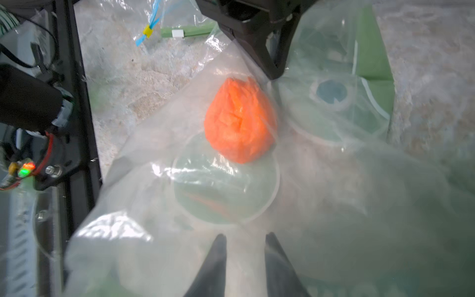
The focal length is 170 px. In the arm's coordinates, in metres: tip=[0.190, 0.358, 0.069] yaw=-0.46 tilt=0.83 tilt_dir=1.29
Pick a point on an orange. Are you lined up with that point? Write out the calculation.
Orange: at (240, 121)
Where the gripper would land if lowered straight down: (256, 231)
Offset right in the image ≈ -0.005 m
Offset up in the image ≈ 0.078 m
Image right, in the arm's axes = (cos(yaw), sin(yaw)) = (cos(-0.46), sin(-0.46)) = (0.896, -0.444)
Image up, in the arm's axes = (-sin(yaw), cos(yaw)) = (0.444, 0.896)
Move = offset right × image right + offset up × image up = -0.005 × (0.896, -0.444) + 0.078 × (0.444, 0.896) = (0.030, 0.072) m
Goal = tip + move = (0.190, 0.358) + (0.030, 0.072) = (0.220, 0.430) m
Length of the move = √(0.030² + 0.072²) = 0.078 m
Lined up (within 0.02 m)? 0.078 ≥ 0.02, so no
